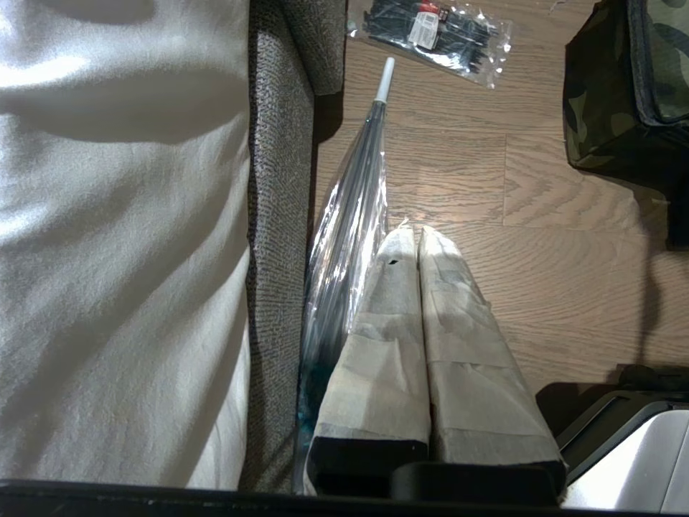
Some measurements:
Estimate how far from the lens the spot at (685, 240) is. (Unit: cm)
Looks like 57.8 centimetres.
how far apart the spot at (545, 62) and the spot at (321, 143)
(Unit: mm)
Best guess: 339 millimetres.
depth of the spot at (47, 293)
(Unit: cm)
I'd say 14.1 centimetres.
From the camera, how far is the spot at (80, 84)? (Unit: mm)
The depth is 148 millimetres.
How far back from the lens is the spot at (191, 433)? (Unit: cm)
23.2 centimetres from the camera.
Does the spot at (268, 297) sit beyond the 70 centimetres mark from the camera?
No.
